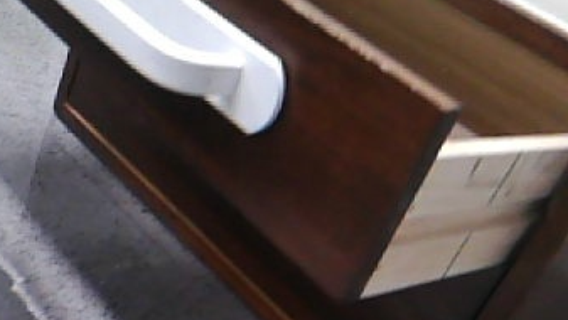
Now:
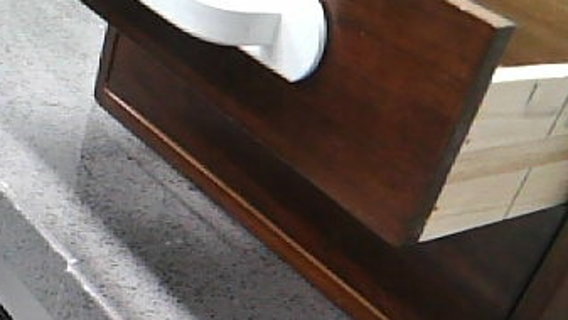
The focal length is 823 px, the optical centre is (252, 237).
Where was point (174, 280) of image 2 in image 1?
[120, 305]
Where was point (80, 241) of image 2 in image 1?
[28, 260]
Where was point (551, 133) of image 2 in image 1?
[492, 202]
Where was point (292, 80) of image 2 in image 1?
[249, 132]
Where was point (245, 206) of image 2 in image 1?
[197, 233]
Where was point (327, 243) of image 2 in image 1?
[275, 278]
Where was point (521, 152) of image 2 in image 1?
[463, 218]
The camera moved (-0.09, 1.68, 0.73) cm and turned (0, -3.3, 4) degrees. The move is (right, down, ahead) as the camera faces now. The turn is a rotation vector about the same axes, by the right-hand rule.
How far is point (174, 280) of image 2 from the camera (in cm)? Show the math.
Match in image 1: (120, 305)
Lens distortion: small
Corrected for the turn = (120, 305) rotated by (0, 3.3, -4) degrees = (173, 312)
Shift in y = 312 − 280 = 32 px
Pixels from centre = 312 − 237 = 75 px
Depth = (focal length × move down − pixels from centre × move ahead) / shift = (823 × 1.68 − 75 × 0.73) / 32 = (1382.64 − 54.75) / 32 = 1327.89 / 32 = 41.5 cm
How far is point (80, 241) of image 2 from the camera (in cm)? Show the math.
Match in image 1: (28, 260)
Lens distortion: small
Corrected for the turn = (28, 260) rotated by (0, 3.3, -4) degrees = (80, 273)
Shift in y = 273 − 241 = 32 px
Pixels from centre = 273 − 237 = 36 px
Depth = (focal length × move down − pixels from centre × move ahead) / shift = (823 × 1.68 − 36 × 0.73) / 32 = (1382.64 − 26.28) / 32 = 1356.36 / 32 = 42.4 cm
